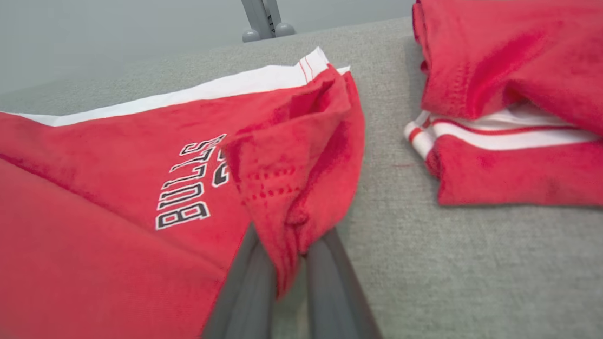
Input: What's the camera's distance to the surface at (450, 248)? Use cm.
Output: I'd say 10.9 cm.
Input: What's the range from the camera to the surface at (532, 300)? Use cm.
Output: 9.5 cm or so.
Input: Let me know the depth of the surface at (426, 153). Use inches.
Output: The camera is 5.0 in from the surface at (426, 153).
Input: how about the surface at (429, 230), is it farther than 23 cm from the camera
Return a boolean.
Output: false
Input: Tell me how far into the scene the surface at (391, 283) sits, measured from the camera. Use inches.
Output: 4.1 in, roughly.
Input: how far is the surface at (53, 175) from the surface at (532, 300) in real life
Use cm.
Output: Somewhere around 23.7 cm.
